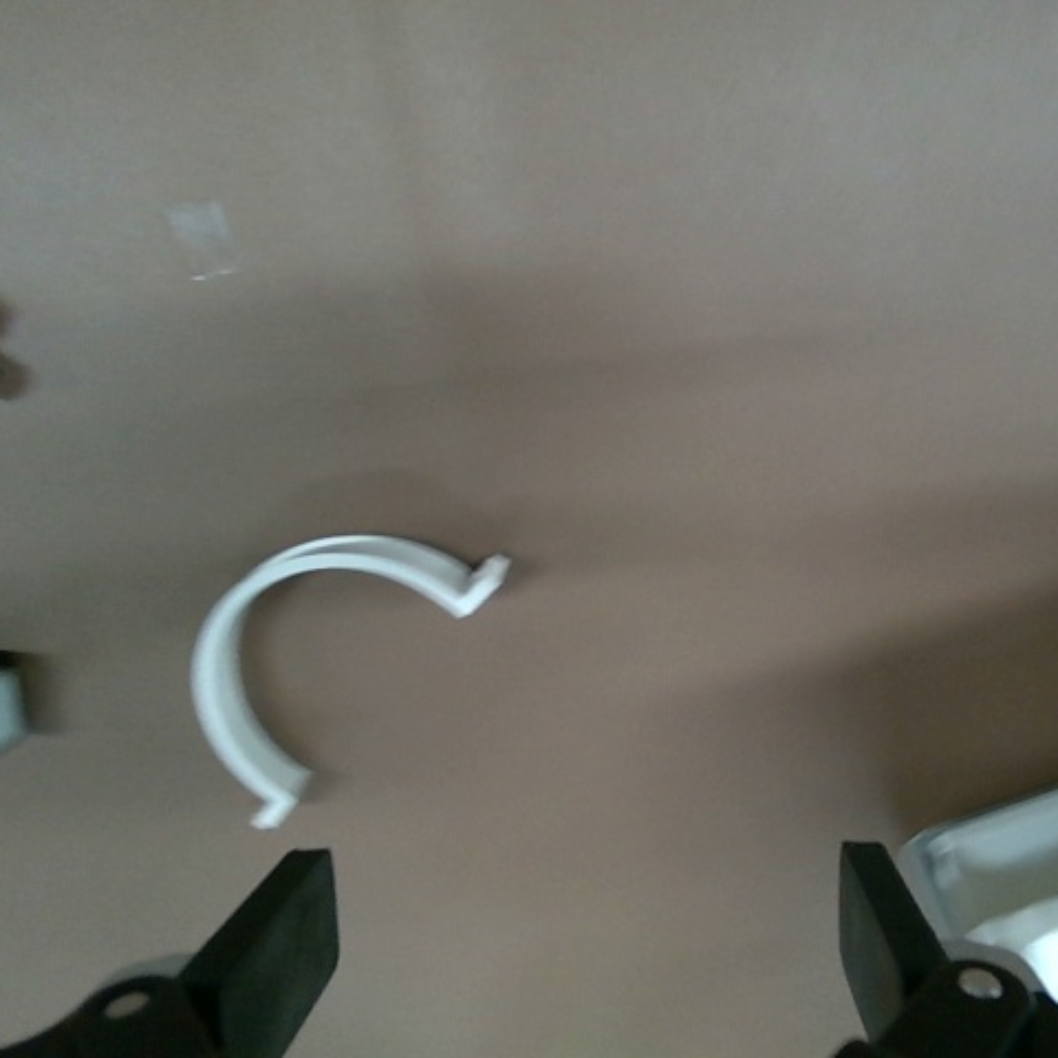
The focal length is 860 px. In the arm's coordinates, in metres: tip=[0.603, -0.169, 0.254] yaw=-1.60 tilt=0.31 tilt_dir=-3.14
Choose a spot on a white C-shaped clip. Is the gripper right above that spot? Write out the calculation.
White C-shaped clip: pixel (219, 673)
Going straight down, the gripper lands at: (616, 456)
Offset right in the picture: about -0.203 m
Offset up in the picture: about -0.104 m
Picture right, in the arm's axes = (cos(yaw), sin(yaw)) = (cos(-1.60), sin(-1.60)) = (-0.029, -1.000)
Picture up, in the arm's axes = (-sin(yaw), cos(yaw)) = (1.000, -0.029)
Move = offset right * picture right + offset up * picture up = -0.203 * (-0.029, -1.000) + (-0.104) * (1.000, -0.029) = (-0.098, 0.206) m
New position = tip + move = (0.603, -0.169) + (-0.098, 0.206) = (0.505, 0.037) m
Distance to move = sqrt((-0.098)^2 + 0.206^2) = 0.228 m
Lined up (within 0.02 m)? 0.228 >= 0.02, so no
